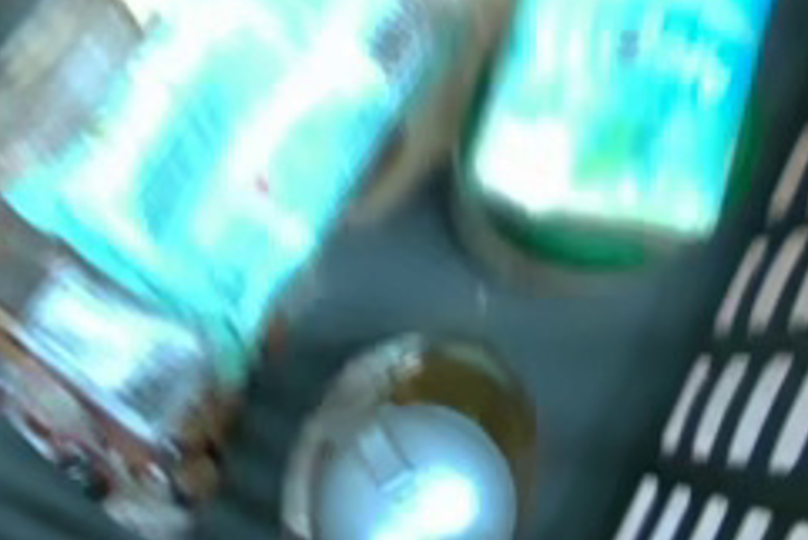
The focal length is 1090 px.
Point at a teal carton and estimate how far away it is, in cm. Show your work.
Position in the image: (601, 159)
Opposite edges: (512, 30), (749, 89)
Size in pixels = sqrt((749 - 512)**2 + (89 - 30)**2) = 244 px
Physical size ~ 4.9 cm
Depth = focal length * physical size / size in pixels = 1090 * 4.9 / 244 = 21.9 cm
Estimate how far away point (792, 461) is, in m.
0.228
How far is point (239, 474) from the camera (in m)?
0.328
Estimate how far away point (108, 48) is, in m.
0.282
